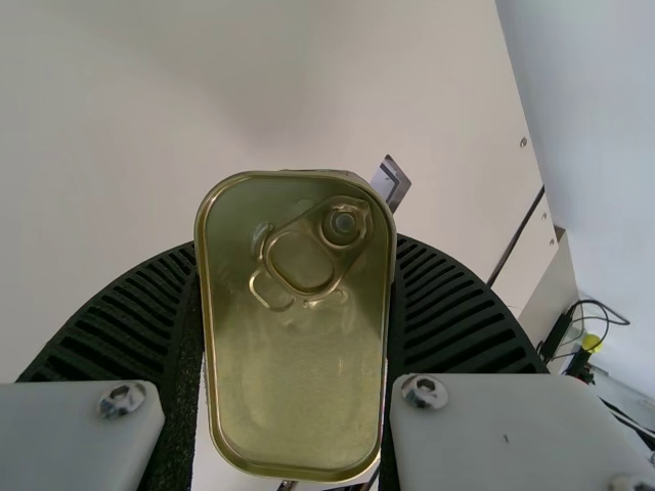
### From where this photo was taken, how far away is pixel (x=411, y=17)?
roughly 0.339 meters

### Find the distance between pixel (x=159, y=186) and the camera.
roughly 0.248 meters

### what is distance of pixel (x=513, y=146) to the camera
roughly 0.566 meters

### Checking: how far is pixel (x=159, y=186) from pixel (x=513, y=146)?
roughly 0.497 meters

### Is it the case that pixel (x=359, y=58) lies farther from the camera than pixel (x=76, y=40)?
yes

